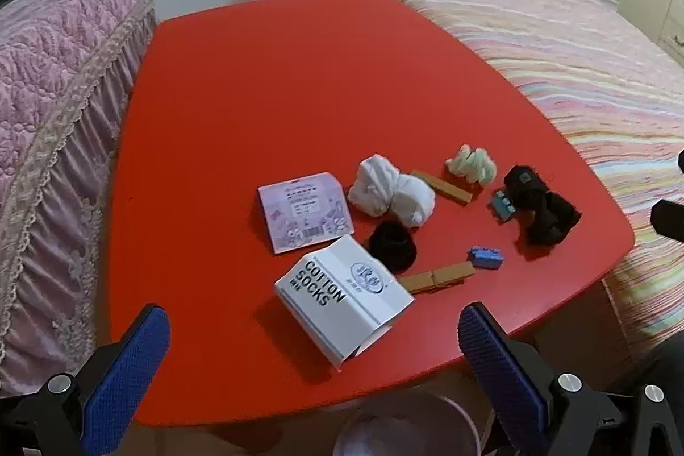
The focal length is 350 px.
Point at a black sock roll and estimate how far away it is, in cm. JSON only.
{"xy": [393, 245], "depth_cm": 24.8}
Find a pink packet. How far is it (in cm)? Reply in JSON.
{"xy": [304, 211], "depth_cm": 27.1}
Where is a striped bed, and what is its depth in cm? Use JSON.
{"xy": [595, 66], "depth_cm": 65.5}
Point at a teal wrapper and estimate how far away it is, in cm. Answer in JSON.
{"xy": [503, 204], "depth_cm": 28.0}
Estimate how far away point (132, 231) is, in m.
0.28
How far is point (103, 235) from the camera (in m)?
0.41
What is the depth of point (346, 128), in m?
0.36
